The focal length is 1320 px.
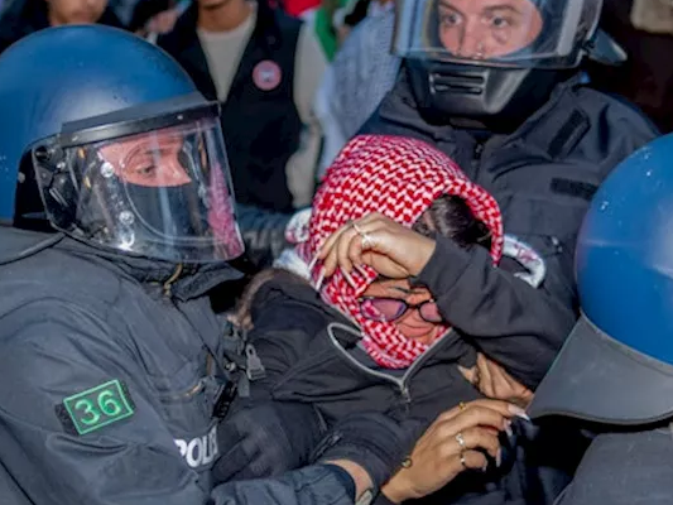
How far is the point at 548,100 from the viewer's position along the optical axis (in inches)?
137

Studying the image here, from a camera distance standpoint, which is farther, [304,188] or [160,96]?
[304,188]

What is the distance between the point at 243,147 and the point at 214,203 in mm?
3640

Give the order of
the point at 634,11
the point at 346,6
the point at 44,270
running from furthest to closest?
1. the point at 346,6
2. the point at 634,11
3. the point at 44,270

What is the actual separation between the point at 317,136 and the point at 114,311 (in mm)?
3901

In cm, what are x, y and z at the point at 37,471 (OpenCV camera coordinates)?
(-46, 34, 204)

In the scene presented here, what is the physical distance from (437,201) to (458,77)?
795mm

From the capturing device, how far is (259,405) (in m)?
2.51

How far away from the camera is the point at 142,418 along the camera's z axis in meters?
2.08

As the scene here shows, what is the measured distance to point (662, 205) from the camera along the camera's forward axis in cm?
211

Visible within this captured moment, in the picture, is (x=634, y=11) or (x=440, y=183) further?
(x=634, y=11)

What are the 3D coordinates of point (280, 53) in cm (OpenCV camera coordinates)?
(-26, -93, 625)

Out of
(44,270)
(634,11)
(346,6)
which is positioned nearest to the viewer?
(44,270)

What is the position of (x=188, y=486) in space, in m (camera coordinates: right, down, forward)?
(-0.23, 0.36, 2.03)

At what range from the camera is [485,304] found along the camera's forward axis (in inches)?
97.2

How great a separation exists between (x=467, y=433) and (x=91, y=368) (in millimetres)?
642

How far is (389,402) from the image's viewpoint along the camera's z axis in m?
2.61

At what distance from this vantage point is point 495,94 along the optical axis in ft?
11.0

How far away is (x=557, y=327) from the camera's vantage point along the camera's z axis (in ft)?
8.42

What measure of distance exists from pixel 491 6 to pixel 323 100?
2477mm

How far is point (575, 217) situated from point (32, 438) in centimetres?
161

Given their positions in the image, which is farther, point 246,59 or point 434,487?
point 246,59

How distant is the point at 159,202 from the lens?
2426mm
